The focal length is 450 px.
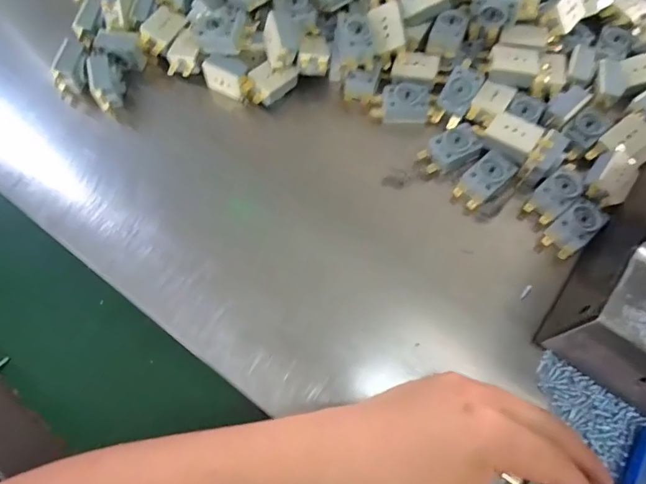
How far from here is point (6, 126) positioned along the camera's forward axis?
1.054m

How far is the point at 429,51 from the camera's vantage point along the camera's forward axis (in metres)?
0.388

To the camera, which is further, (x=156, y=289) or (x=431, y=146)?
(x=431, y=146)

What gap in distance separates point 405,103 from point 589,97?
0.493 ft

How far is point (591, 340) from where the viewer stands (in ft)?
0.868

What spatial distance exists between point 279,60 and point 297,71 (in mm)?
22

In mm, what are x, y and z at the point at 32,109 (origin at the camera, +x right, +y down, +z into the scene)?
(-704, -321, 1086)

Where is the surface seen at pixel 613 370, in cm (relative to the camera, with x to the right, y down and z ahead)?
(17.7, 7.8, 27.2)

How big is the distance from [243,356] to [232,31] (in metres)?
0.265

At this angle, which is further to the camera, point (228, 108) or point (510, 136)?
point (228, 108)

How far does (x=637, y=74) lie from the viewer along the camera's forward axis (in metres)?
0.381

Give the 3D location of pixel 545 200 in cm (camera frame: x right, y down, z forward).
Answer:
(17.1, -3.2, 34.5)

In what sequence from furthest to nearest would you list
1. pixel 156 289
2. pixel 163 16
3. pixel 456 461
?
pixel 163 16, pixel 156 289, pixel 456 461

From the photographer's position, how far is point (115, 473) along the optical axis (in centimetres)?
24.1

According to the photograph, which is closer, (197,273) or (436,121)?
(197,273)

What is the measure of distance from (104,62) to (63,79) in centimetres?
3.9

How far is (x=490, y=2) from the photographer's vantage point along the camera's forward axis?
1.204 feet

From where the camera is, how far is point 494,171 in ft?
1.147

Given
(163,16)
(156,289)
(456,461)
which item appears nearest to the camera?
(456,461)

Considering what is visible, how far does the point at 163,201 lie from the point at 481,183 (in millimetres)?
254

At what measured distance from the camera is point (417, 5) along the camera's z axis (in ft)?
1.254

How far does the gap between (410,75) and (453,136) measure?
7.3cm

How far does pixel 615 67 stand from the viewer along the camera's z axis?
38.4 cm
